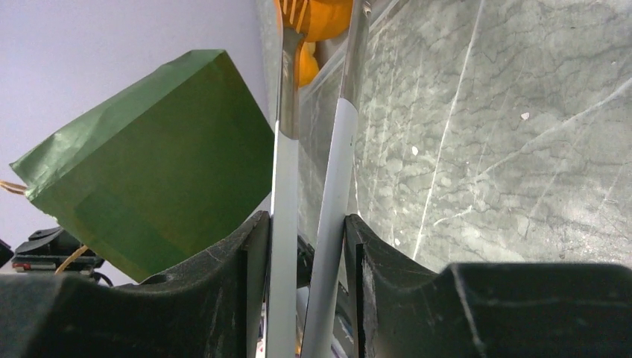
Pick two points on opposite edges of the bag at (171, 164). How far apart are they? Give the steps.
Real span ≈ 25.7 cm
Edge pixels: (67, 229), (259, 110)
Span in pixels = sqrt((259 - 67)^2 + (229 - 110)^2) = 226 px
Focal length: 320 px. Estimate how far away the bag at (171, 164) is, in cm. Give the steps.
Distance = focal length * real span / span in pixels = 320 * 25.7 / 226 = 36.4 cm
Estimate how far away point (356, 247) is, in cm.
9.9
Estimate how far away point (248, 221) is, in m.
0.128
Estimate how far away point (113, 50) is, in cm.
71.5
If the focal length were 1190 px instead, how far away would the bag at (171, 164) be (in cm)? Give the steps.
Distance = focal length * real span / span in pixels = 1190 * 25.7 / 226 = 135.3 cm
